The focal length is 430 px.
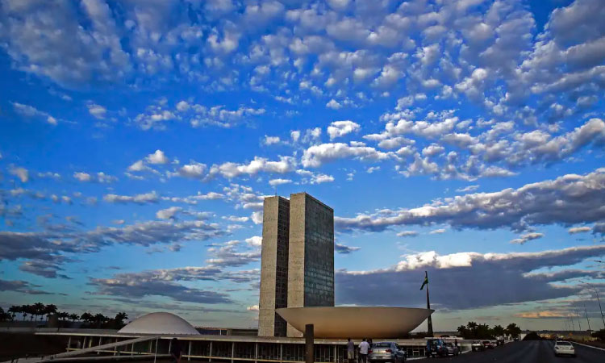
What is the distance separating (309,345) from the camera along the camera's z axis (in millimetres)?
25031

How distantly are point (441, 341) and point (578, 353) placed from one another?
32.0 m

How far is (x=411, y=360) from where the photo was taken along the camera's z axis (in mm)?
40281

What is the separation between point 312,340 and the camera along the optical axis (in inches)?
1014

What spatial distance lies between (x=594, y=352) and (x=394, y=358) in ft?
199

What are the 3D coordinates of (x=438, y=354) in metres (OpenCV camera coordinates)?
(16.36, 20.83, 51.94)

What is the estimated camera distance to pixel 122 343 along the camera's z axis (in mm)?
47906

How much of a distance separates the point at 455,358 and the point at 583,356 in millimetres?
26187

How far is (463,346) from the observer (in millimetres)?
78750

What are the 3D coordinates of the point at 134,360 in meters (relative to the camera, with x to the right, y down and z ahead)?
(-18.71, 19.88, 48.00)

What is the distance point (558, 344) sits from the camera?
190 feet

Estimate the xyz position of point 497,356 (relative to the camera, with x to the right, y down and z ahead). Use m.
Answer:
(23.65, 21.30, 52.38)

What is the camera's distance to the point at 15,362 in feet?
124

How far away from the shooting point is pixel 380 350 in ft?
109

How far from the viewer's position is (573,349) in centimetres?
5569
